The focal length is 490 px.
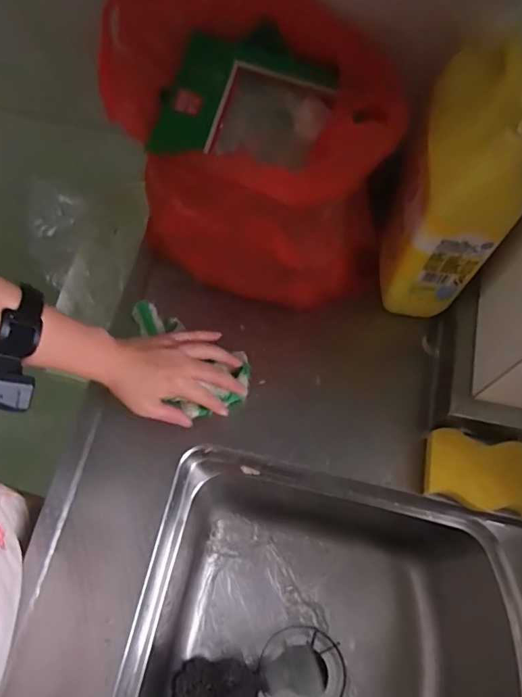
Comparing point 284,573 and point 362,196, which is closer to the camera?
point 362,196

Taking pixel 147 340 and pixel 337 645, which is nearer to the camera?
pixel 147 340

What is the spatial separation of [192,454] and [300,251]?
0.245 meters

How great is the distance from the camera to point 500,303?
529mm

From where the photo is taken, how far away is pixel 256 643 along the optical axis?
2.065 feet

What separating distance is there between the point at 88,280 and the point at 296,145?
0.336 meters

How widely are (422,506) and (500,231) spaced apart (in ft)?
0.929

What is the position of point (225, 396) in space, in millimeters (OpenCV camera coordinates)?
(-41, 54, 541)

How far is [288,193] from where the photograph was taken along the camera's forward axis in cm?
44.7

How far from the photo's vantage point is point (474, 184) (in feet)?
1.416

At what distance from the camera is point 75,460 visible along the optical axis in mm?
512

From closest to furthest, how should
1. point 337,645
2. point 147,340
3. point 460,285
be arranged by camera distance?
point 147,340
point 460,285
point 337,645

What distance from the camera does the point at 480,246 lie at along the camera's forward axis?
486 millimetres

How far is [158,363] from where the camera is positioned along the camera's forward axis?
1.582 ft

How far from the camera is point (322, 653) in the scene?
0.630 meters

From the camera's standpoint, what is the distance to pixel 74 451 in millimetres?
520

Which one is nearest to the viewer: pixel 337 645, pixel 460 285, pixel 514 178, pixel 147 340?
pixel 514 178

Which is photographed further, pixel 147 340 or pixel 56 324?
pixel 147 340

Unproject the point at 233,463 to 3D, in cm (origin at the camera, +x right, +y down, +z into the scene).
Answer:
(-3.2, 13.0, 54.4)

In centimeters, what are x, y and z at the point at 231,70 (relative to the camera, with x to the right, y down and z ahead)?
(-3.3, -28.5, 53.3)

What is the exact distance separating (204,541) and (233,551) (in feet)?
0.157

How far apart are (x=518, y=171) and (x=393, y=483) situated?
311mm

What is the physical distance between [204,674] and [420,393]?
1.445 feet
